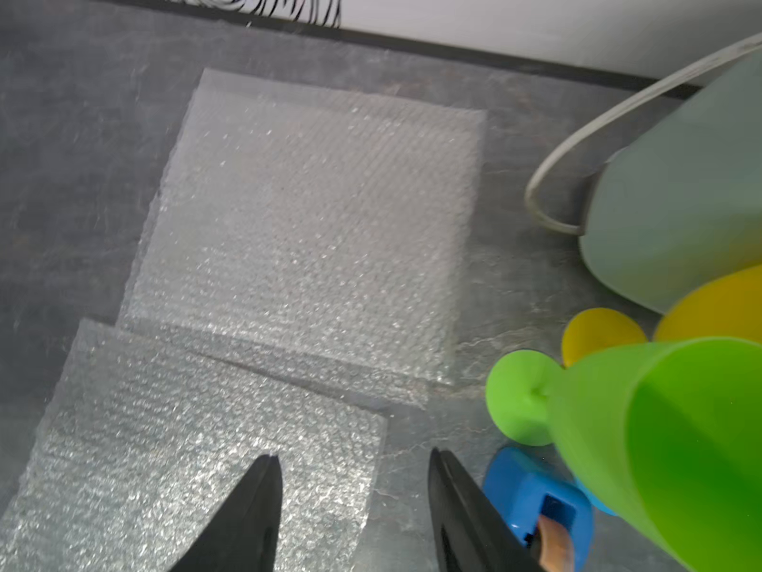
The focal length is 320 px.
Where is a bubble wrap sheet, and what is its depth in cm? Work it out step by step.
Location: (304, 249)
Opposite edges: (156, 210), (461, 259)
Span in the image = √((461 − 156)² + (259 − 210)²) = 309 px
Physical span ≈ 30.8 cm
Depth = focal length × physical span / span in the image = 320 × 30.8 / 309 = 31.9 cm
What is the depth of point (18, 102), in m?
0.364
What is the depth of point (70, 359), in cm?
30.4
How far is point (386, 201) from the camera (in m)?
0.314
